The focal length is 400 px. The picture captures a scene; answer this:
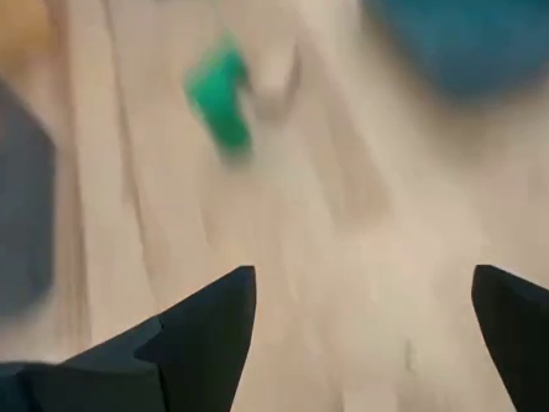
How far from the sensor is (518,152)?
0.839 ft

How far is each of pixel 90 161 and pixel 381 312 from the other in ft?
0.810

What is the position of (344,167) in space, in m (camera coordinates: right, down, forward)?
(0.050, -0.027, 0.280)

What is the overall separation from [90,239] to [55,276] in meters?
0.033

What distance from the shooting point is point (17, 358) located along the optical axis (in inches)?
10.86

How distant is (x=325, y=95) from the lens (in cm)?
30.8

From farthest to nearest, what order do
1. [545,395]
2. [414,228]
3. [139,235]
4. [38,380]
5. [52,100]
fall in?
[52,100] → [139,235] → [414,228] → [545,395] → [38,380]

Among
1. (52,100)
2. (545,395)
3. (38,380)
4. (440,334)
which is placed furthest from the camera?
(52,100)

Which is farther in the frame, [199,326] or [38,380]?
[199,326]

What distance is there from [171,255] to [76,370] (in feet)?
0.802

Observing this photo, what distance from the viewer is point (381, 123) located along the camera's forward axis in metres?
0.288

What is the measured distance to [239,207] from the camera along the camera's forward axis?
0.286m

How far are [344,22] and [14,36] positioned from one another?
310 millimetres

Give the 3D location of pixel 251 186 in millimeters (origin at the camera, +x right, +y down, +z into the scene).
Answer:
(-15, -14, 290)

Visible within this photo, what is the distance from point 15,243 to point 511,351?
33.2 cm

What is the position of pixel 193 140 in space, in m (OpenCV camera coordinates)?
(-0.061, -0.050, 0.317)

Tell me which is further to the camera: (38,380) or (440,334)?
(440,334)

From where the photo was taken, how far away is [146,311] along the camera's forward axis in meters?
0.270

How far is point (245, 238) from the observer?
275 mm

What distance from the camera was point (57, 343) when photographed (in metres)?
0.274

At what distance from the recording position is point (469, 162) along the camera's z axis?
0.856 feet

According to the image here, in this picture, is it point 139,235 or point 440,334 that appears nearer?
point 440,334

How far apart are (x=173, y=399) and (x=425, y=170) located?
0.795 feet
